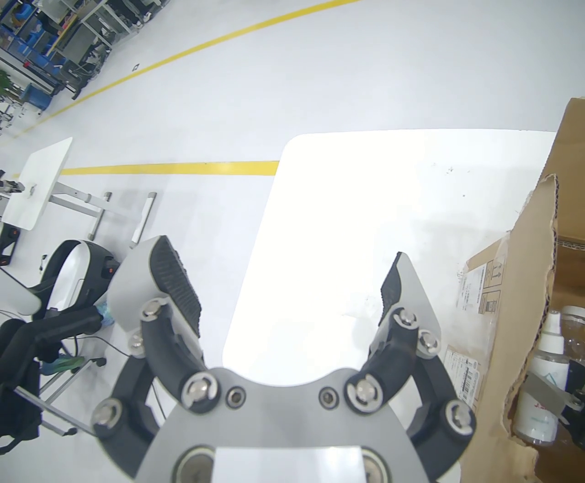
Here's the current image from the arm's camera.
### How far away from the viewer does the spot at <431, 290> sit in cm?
35.9 centimeters from the camera.

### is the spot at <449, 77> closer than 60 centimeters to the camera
No.

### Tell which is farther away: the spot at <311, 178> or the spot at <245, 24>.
The farther one is the spot at <245, 24>.

